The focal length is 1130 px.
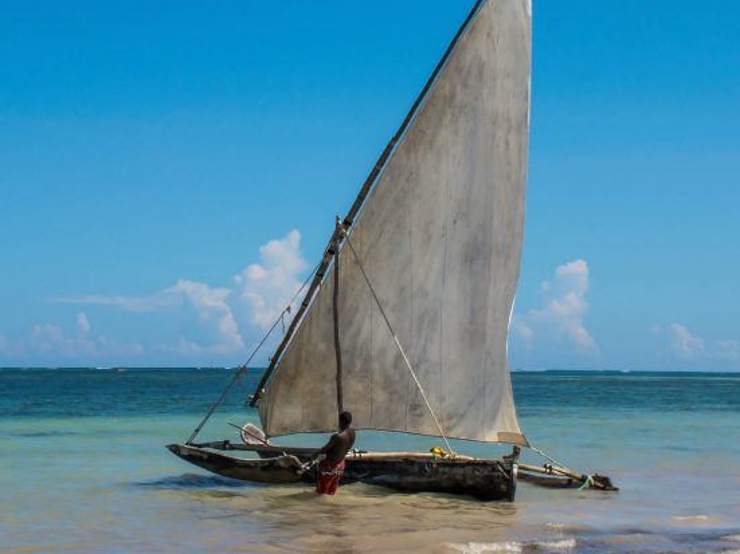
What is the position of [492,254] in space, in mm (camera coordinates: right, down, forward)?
(2236, -419, 21056)

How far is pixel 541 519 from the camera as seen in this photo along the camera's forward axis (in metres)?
19.9

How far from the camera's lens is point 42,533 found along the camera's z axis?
18.4 m

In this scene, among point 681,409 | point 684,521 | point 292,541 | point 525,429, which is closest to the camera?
point 292,541

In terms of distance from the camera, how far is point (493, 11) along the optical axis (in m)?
20.3

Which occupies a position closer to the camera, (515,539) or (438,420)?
(515,539)

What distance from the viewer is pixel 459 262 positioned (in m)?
21.0

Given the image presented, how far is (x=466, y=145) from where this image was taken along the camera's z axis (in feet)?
67.8

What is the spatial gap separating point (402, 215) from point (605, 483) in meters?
7.72

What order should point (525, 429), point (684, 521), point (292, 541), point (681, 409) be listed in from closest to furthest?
point (292, 541)
point (684, 521)
point (525, 429)
point (681, 409)

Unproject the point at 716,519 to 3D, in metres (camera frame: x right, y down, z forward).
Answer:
(6.17, 4.34, 20.71)

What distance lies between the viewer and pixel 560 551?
54.8 ft

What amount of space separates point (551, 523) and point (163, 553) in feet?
22.2

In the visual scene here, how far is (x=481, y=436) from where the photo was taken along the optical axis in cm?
2150

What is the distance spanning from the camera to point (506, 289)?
21309mm

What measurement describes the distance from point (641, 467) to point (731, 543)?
13.4 m

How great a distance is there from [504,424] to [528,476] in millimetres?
3068

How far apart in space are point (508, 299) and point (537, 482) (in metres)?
4.88

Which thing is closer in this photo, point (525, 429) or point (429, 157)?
point (429, 157)

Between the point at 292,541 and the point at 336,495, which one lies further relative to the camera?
the point at 336,495

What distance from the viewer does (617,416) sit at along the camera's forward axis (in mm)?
62748

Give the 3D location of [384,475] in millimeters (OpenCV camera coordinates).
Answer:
(291, 3984, 22791)

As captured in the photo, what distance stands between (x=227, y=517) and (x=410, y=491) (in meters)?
4.25
